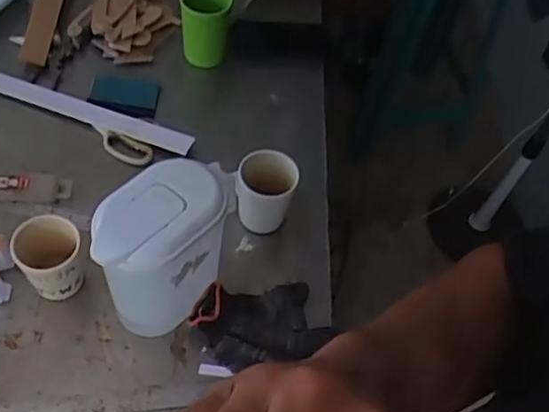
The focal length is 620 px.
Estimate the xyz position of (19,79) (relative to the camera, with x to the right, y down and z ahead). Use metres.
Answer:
(-0.390, -0.191, 0.947)

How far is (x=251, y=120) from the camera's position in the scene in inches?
40.66

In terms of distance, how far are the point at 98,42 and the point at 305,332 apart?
0.622 m

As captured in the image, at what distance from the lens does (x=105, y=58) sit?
103.3 centimetres

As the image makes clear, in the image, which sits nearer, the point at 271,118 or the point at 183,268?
the point at 183,268

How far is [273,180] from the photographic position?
795mm

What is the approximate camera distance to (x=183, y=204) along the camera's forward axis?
2.014 feet

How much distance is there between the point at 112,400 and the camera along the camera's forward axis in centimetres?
66.4

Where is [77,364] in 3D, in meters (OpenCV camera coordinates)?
(-0.227, 0.182, 0.688)

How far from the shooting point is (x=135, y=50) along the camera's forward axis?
103.2cm

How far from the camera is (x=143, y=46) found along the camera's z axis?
1.042m

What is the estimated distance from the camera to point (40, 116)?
3.042 ft

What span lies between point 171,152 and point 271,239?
204 mm

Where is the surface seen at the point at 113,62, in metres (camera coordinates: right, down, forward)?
(-0.264, -0.233, 1.027)

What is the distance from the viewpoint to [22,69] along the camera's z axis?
97.0 centimetres

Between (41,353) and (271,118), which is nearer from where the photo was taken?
(41,353)

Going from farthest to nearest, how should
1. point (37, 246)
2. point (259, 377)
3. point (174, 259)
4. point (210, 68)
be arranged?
1. point (210, 68)
2. point (37, 246)
3. point (174, 259)
4. point (259, 377)

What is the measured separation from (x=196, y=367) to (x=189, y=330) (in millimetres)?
43

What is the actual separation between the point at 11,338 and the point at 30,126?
35.5 cm

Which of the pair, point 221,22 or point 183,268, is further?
point 221,22

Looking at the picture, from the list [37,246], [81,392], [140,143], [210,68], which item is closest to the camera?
[81,392]

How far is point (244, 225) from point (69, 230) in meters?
0.226

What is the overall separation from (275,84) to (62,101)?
0.329 meters
